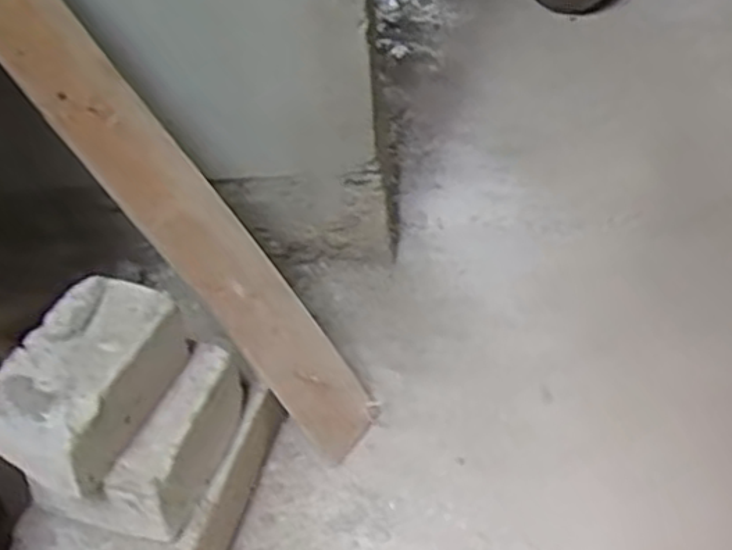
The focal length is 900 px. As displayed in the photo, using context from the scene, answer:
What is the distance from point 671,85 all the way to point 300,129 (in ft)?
2.995

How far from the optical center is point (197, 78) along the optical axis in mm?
1138

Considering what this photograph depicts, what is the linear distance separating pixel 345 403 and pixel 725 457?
46.2 cm

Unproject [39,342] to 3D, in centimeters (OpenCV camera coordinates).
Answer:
(-31.1, 6.4, 85.1)

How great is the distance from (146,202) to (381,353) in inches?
15.96

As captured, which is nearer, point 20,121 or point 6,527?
point 6,527

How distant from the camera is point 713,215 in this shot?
1.412m

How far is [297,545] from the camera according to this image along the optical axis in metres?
1.019

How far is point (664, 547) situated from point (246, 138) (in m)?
0.720

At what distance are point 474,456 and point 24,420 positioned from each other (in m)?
0.531

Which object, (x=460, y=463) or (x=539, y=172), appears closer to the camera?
(x=460, y=463)

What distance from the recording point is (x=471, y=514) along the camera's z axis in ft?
3.365

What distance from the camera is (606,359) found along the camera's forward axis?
3.861 ft

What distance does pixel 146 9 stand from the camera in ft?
3.818

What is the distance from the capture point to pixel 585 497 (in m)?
1.033

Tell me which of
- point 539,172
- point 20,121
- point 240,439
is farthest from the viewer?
point 539,172

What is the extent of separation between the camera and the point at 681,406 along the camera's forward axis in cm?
112.1

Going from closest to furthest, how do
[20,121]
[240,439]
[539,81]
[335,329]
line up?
1. [240,439]
2. [20,121]
3. [335,329]
4. [539,81]

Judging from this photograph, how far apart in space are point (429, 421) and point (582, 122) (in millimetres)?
812

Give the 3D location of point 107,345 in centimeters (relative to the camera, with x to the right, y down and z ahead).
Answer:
(-24.7, 6.7, 85.5)

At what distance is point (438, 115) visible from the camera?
1.764 meters

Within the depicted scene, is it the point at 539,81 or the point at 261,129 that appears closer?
the point at 261,129

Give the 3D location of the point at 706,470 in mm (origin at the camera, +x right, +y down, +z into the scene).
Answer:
(399, 229, 1047)
